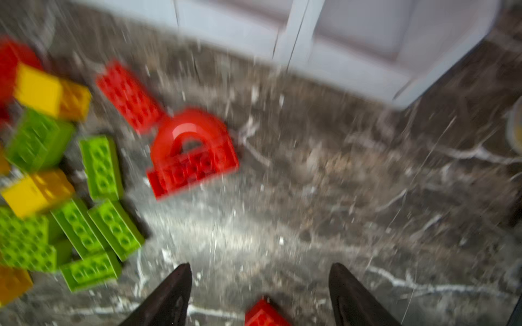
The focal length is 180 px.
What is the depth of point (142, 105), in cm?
18.7
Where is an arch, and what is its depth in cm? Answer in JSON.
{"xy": [192, 149], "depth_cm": 21.3}
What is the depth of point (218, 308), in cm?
24.2
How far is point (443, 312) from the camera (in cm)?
24.0
